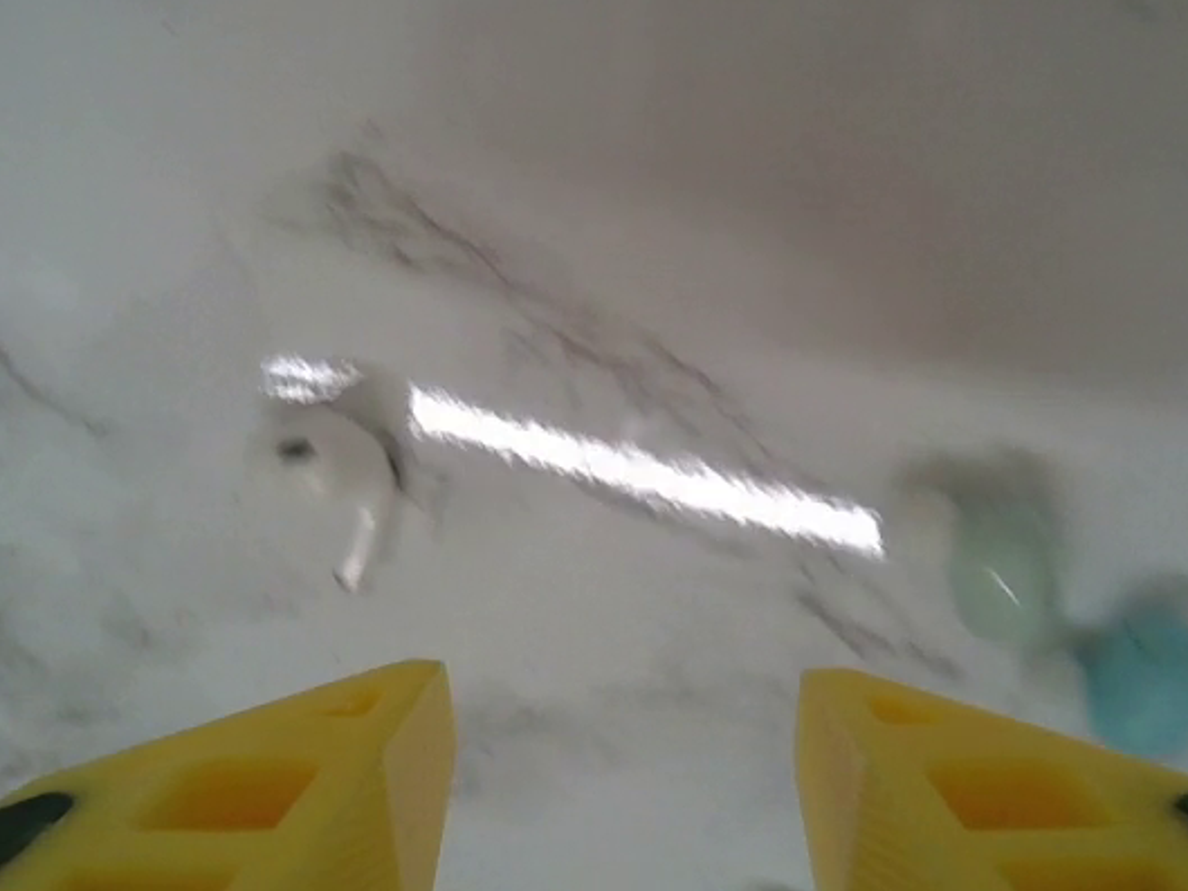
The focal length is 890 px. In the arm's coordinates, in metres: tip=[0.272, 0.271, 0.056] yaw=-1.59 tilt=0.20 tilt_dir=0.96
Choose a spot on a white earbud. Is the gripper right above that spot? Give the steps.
White earbud: pixel (340, 467)
Going straight down, the gripper lands at: (676, 489)
Offset right in the image ≈ -0.052 m
Offset up in the image ≈ 0.004 m
Image right, in the arm's axes = (cos(yaw), sin(yaw)) = (cos(-1.59), sin(-1.59)) = (-0.019, -1.000)
Image up, in the arm's axes = (-sin(yaw), cos(yaw)) = (1.000, -0.019)
Move = offset right · image right + offset up · image up = -0.052 · (-0.019, -1.000) + 0.004 · (1.000, -0.019) = (0.005, 0.052) m
New position = tip + move = (0.272, 0.271) + (0.005, 0.052) = (0.277, 0.323) m
Distance to move = √(0.005² + 0.052²) = 0.052 m
Lined up (within 0.02 m)? 0.052 ≥ 0.02, so no
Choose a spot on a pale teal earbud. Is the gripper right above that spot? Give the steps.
Pale teal earbud: pixel (1002, 557)
Going straight down, the gripper lands at: (676, 489)
Offset right in the image ≈ 0.048 m
Offset up in the image ≈ -0.003 m
Image right, in the arm's axes = (cos(yaw), sin(yaw)) = (cos(-1.59), sin(-1.59)) = (-0.019, -1.000)
Image up, in the arm's axes = (-sin(yaw), cos(yaw)) = (1.000, -0.019)
Move = offset right · image right + offset up · image up = 0.048 · (-0.019, -1.000) + (-0.003) · (1.000, -0.019) = (-0.004, -0.048) m
New position = tip + move = (0.272, 0.271) + (-0.004, -0.048) = (0.268, 0.223) m
Distance to move = √((-0.004)² + (-0.048)²) = 0.048 m
Lined up (within 0.02 m)? 0.048 ≥ 0.02, so no
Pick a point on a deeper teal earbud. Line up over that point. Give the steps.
Deeper teal earbud: pixel (1153, 678)
Going straight down, the gripper lands at: (676, 489)
Offset right in the image ≈ 0.070 m
Offset up in the image ≈ -0.020 m
Image right, in the arm's axes = (cos(yaw), sin(yaw)) = (cos(-1.59), sin(-1.59)) = (-0.019, -1.000)
Image up, in the arm's axes = (-sin(yaw), cos(yaw)) = (1.000, -0.019)
Move = offset right · image right + offset up · image up = 0.070 · (-0.019, -1.000) + (-0.020) · (1.000, -0.019) = (-0.021, -0.070) m
New position = tip + move = (0.272, 0.271) + (-0.021, -0.070) = (0.251, 0.201) m
Distance to move = √((-0.021)² + (-0.070)²) = 0.073 m
Lined up already (within 0.02 m)? 0.073 ≥ 0.02, so no
